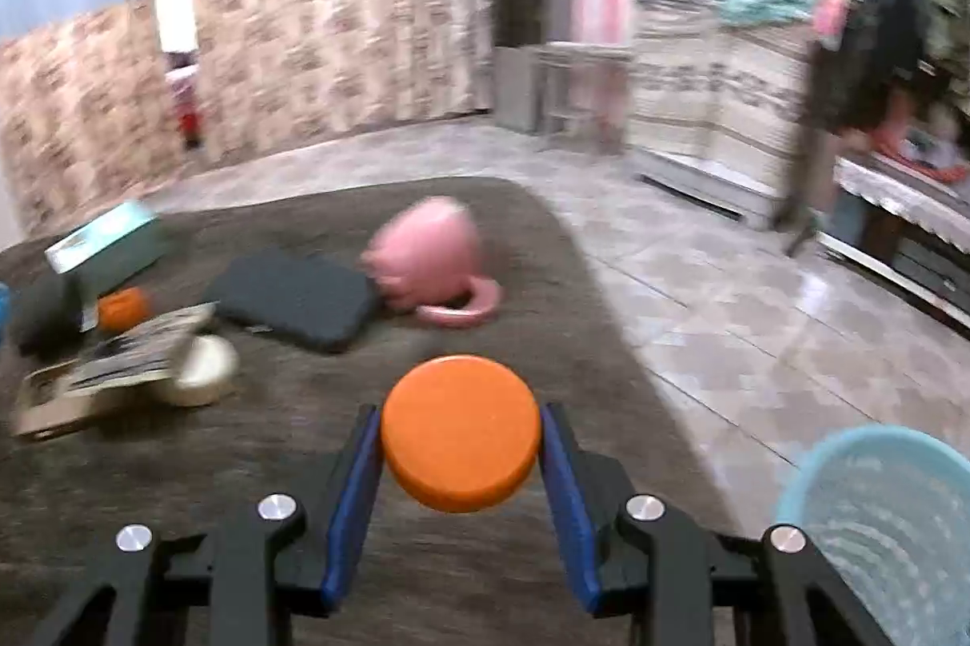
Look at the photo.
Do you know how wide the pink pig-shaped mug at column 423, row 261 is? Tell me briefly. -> 0.078 m
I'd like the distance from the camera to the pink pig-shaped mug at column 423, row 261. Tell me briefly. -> 0.355 m.
